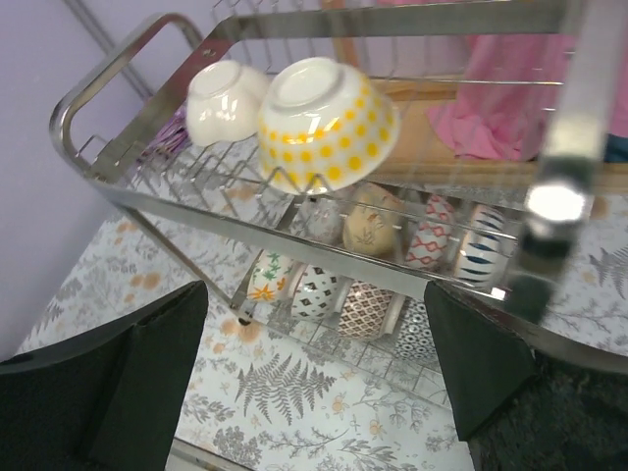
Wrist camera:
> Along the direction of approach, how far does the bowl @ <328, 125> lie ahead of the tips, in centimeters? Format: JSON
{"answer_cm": 14}
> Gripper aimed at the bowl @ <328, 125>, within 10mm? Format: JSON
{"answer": false}
